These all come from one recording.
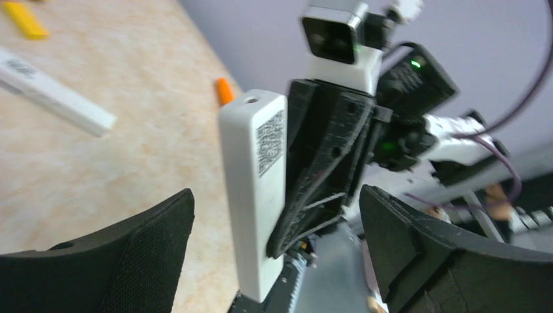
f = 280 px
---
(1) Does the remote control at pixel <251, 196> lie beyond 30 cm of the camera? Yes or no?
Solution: no
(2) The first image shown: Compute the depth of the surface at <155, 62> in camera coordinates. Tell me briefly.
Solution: I'd say 57.5 cm.
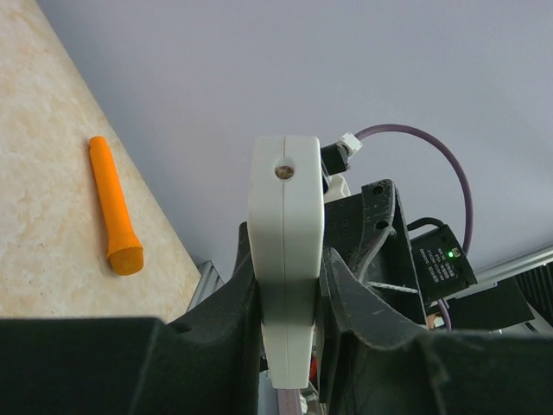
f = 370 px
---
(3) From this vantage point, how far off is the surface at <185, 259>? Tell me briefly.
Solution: Its depth is about 78.3 cm.
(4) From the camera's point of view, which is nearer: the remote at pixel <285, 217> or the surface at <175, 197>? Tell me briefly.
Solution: The remote at pixel <285, 217> is closest.
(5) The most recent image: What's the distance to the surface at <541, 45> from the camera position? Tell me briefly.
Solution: Close to 68.3 cm.
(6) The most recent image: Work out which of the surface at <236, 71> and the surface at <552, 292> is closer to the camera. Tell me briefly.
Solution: The surface at <236, 71> is closest.
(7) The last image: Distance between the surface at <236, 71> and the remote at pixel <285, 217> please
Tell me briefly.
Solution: Around 69.1 cm, point to point.
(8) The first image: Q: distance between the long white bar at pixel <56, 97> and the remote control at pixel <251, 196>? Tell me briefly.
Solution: About 35.0 cm.
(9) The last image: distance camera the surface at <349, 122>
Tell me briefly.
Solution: It's about 75.2 cm away.
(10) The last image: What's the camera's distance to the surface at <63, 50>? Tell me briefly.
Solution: Approximately 67.1 cm.
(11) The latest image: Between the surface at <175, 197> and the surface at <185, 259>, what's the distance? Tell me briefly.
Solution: Roughly 13.7 cm.
